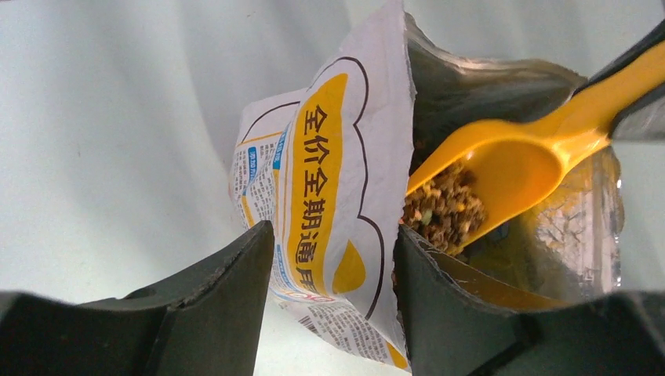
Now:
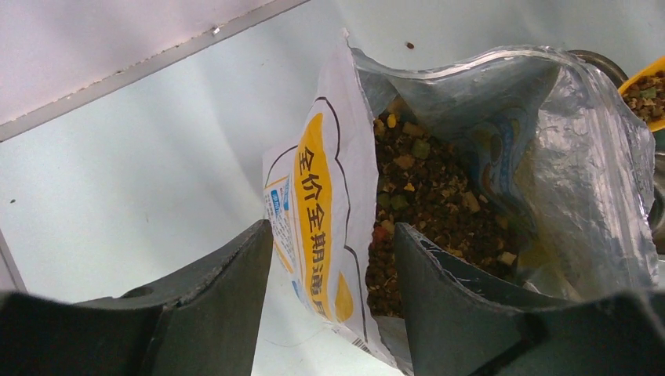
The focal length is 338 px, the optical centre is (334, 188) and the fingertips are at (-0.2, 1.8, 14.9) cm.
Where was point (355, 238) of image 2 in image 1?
[376, 210]
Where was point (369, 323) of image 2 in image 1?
[385, 296]
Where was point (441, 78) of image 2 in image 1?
[474, 71]
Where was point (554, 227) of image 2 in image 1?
[529, 233]
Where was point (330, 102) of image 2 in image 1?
[363, 64]
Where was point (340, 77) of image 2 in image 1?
[381, 41]
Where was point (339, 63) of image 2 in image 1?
[383, 25]
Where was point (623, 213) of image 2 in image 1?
[598, 230]
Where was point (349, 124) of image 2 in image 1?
[381, 92]
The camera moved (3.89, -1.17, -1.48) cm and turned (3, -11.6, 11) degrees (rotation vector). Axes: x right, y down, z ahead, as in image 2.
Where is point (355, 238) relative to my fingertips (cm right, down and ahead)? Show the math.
In image 1: (376, 210)
Lens distortion: small
Corrected for the turn = (376, 210) rotated by (-3, 11.6, -11) degrees = (454, 214)
Parallax in x = 454 - 355 = 99 px
Pixels from centre = 454 - 334 = 120 px
Depth = (focal length · move right - pixels from centre · move ahead) / parallax = (338 · 3.89 - 120 · (-1.48)) / 99 = (1314.82 - (-177.6)) / 99 = 1492.42 / 99 = 15.1 cm
Right of the camera = (x - centre x) · depth / focal length = (355 - 334) · 15.1 / 338 = 0.9 cm
Down from the camera = (y - centre y) · depth / focal length = (238 - 188) · 15.1 / 338 = 2.2 cm
From the fingertips = (right, down, depth) - fingertips = (0.9, 2.2, 15.1) - (-0.2, 1.8, 14.9) = (1.1, 0.4, 0.2) cm
Between the fingers? yes
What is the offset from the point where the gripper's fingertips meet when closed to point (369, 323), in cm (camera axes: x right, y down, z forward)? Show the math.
In image 1: (385, 296)
Lens distortion: small
Corrected for the turn = (385, 296) rotated by (-3, 11.6, -11) degrees = (483, 303)
Parallax in x = 483 - 369 = 114 px
Pixels from centre = 483 - 334 = 149 px
Depth = (focal length · move right - pixels from centre · move ahead) / parallax = (338 · 3.89 - 149 · (-1.48)) / 114 = (1314.82 - (-220.52)) / 114 = 1535.34 / 114 = 13.5 cm
Right of the camera = (x - centre x) · depth / focal length = (369 - 334) · 13.5 / 338 = 1.4 cm
Down from the camera = (y - centre y) · depth / focal length = (323 - 188) · 13.5 / 338 = 5.4 cm
From the fingertips = (right, down, depth) - fingertips = (1.4, 5.4, 13.5) - (-0.2, 1.8, 14.9) = (1.6, 3.6, -1.4) cm
Between the fingers? maybe
